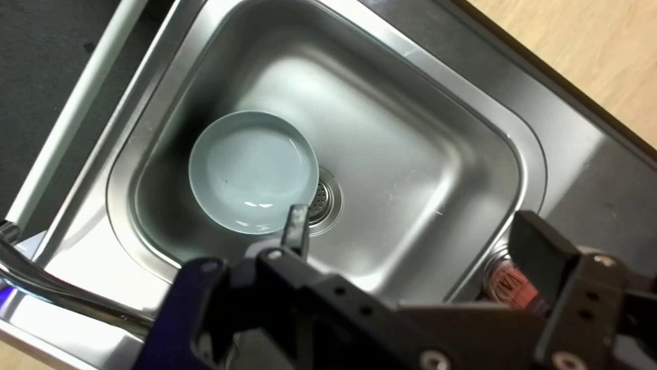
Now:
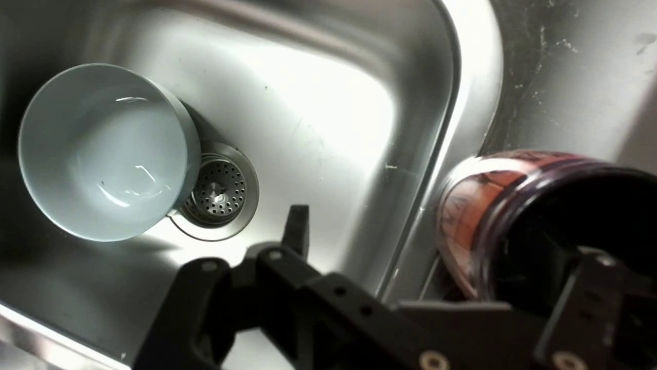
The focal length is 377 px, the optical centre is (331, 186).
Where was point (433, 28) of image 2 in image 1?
[507, 163]
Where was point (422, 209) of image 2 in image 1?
[480, 267]
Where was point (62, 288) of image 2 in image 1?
hidden
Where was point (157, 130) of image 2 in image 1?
[279, 153]
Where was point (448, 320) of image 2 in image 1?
on the gripper
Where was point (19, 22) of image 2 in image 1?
[216, 68]
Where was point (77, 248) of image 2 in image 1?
[206, 230]
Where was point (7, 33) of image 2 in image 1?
[208, 76]
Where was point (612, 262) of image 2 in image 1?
on the gripper
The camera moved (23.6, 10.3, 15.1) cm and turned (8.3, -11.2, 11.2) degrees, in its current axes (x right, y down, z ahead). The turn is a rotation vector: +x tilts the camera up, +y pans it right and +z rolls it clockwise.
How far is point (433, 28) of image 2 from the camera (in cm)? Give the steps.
In image 1: (507, 163)
Lens distortion: small
Corrected for the turn = (507, 163) rotated by (-8.3, 11.2, -11.2) degrees = (602, 173)
Disparity in x = 602 - 433 = 169 px
Pixels from centre = 602 - 331 = 271 px
Depth = (focal length · move right - pixels from centre · move ahead) / disparity = (377 · 23.6 - 271 · 15.1) / 169 = (8897.2 - 4092.1) / 169 = 4805.1 / 169 = 28.4 cm
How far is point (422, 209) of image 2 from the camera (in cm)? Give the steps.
In image 1: (480, 267)
Lens distortion: small
Corrected for the turn = (480, 267) rotated by (-8.3, 11.2, -11.2) degrees = (603, 295)
Disparity in x = 603 - 422 = 181 px
Pixels from centre = 603 - 331 = 272 px
Depth = (focal length · move right - pixels from centre · move ahead) / disparity = (377 · 23.6 - 272 · 15.1) / 181 = (8897.2 - 4107.2) / 181 = 4790 / 181 = 26.5 cm
